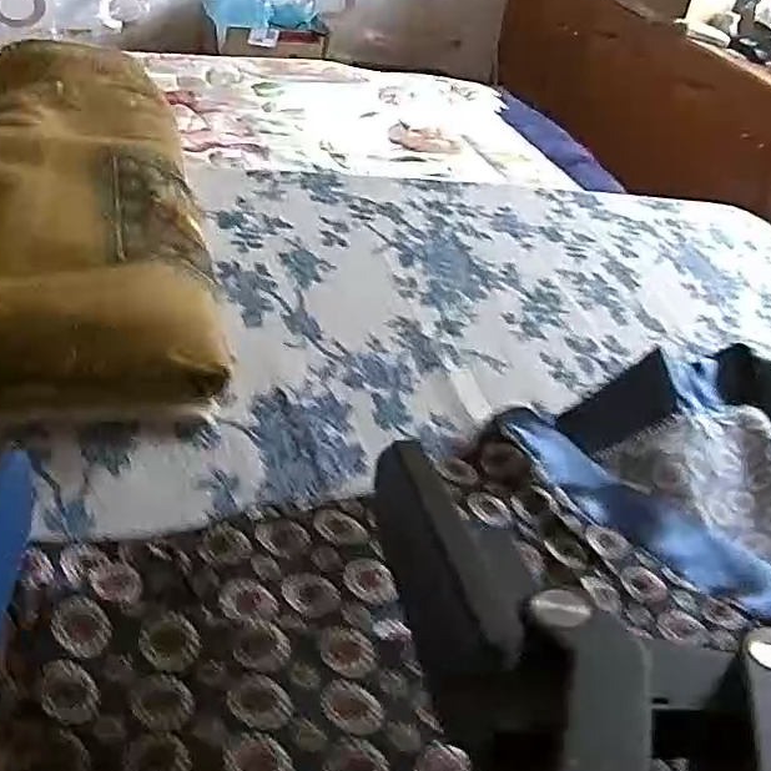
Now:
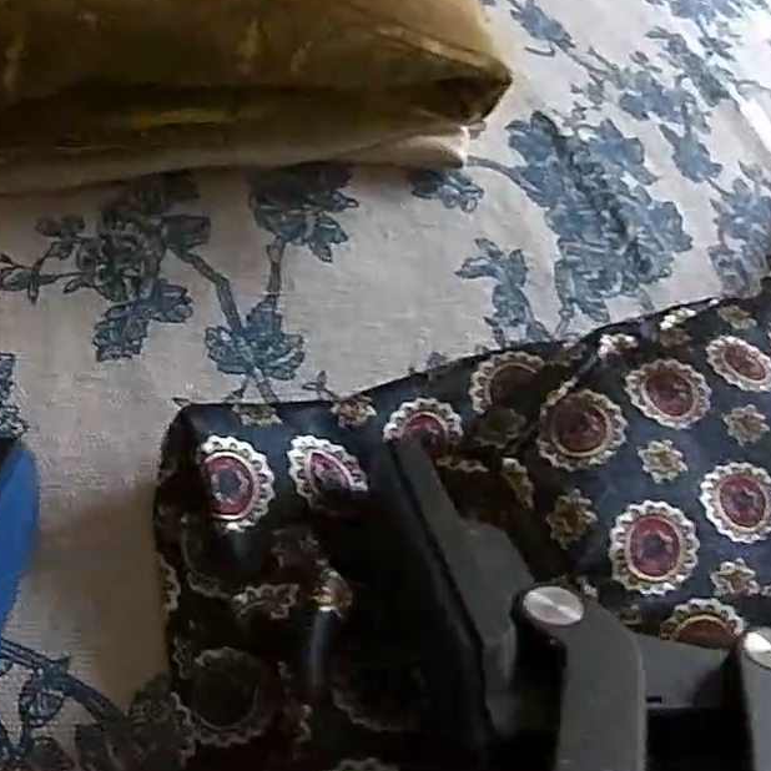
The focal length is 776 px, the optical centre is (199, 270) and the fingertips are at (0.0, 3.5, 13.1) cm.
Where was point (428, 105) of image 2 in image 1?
[179, 390]
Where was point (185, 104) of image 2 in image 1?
[36, 387]
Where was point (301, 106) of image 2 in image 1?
[100, 390]
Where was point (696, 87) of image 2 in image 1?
[415, 361]
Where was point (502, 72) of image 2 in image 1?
[223, 372]
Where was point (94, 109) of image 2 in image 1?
out of view
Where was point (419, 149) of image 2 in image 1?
[179, 413]
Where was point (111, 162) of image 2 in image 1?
out of view
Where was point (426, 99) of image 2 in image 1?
[178, 386]
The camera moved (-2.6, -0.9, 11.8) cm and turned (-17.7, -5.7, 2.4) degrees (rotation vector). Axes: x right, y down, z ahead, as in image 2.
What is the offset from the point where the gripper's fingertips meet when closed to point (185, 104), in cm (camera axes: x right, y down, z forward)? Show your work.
Same point in image 1: (36, 387)
Lens distortion: too large to triangulate
Depth ~ 14.0 cm
Right of the camera = (x - centre x) * depth / focal length = (185 - 199) * 14.0 / 776 = -0.3 cm
Down from the camera = (y - centre y) * depth / focal length = (104 - 270) * 14.0 / 776 = -3.0 cm
From the fingertips = (right, down, depth) - fingertips = (-0.3, -3.0, 14.0) - (0.0, 3.5, 13.1) = (-0.3, -6.5, 0.9) cm
If I closed now, would that point be between the fingertips? no
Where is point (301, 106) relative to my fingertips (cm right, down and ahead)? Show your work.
Same point in image 1: (100, 390)
Lens distortion: small
With the camera's turn undone = (100, 390) rotated by (17.7, 5.7, -2.4) degrees = (178, 151)
Parallax in x = 178 - 301 = -123 px
Pixels from centre = 178 - 199 = -21 px
Depth = (focal length * move right - pixels from centre * move ahead) / parallax = (776 * (-2.6) - (-21) * 11.8) / (-123) = (-2017.6 - (-247.8)) / (-123) = -1769.8 / (-123) = 14.4 cm
Right of the camera = (x - centre x) * depth / focal length = (301 - 199) * 14.4 / 776 = 1.9 cm
Down from the camera = (y - centre y) * depth / focal length = (106 - 270) * 14.4 / 776 = -3.0 cm
From the fingertips = (right, down, depth) - fingertips = (1.9, -3.0, 14.4) - (0.0, 3.5, 13.1) = (1.9, -6.5, 1.3) cm
If I closed now, would that point be between the fingertips? no
